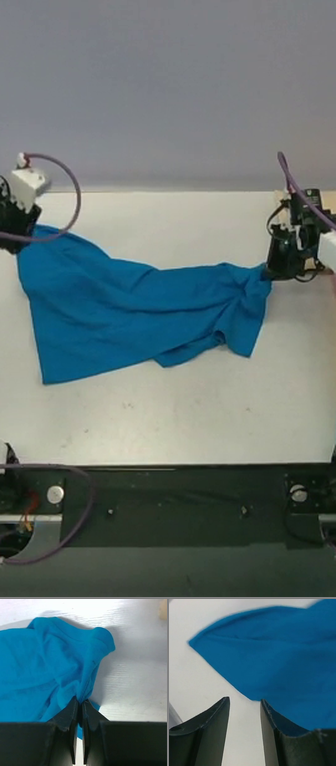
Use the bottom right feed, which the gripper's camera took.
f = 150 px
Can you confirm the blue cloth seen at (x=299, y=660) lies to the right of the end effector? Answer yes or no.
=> yes
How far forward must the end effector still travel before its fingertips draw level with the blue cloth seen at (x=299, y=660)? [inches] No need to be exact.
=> 6 in
